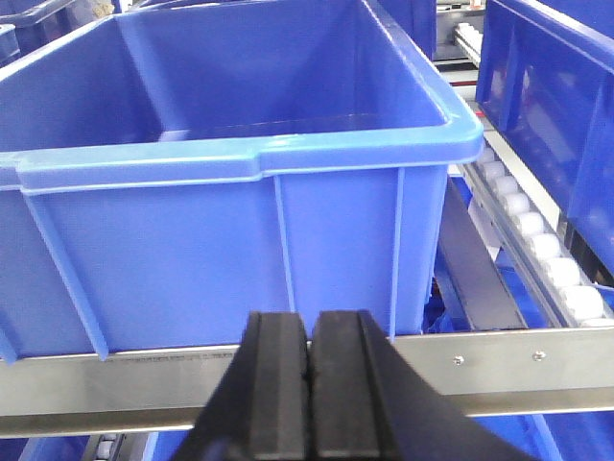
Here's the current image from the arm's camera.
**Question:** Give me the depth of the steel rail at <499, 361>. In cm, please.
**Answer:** Around 34.5 cm

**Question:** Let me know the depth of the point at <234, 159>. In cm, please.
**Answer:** Around 24.0 cm

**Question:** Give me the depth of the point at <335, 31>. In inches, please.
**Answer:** Around 25.4 in

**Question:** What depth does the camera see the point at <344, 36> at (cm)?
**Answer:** Around 64.6 cm

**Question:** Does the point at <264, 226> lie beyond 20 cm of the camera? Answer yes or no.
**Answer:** Yes

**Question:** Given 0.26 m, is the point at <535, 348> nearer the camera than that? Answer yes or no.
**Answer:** No

